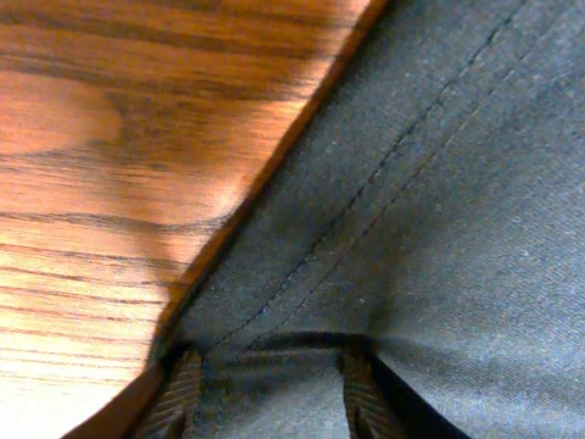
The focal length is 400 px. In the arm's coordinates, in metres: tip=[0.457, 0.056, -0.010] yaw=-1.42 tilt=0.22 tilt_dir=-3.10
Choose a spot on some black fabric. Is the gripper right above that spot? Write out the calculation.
Black fabric: pixel (451, 232)
Spot straight below the gripper: (269, 357)
Offset right in the picture ≈ 0.033 m
Offset up in the picture ≈ 0.039 m
Picture right, in the arm's axes = (cos(yaw), sin(yaw)) = (cos(-1.42), sin(-1.42)) = (0.150, -0.989)
Picture up, in the arm's axes = (-sin(yaw), cos(yaw)) = (0.989, 0.150)
Move = offset right × picture right + offset up × picture up = 0.033 × (0.150, -0.989) + 0.039 × (0.989, 0.150) = (0.044, -0.027) m
New position = tip + move = (0.457, 0.056) + (0.044, -0.027) = (0.501, 0.029) m
Length of the move = √(0.044² + (-0.027)²) = 0.052 m
Lined up (within 0.02 m)? 0.052 ≥ 0.02, so no
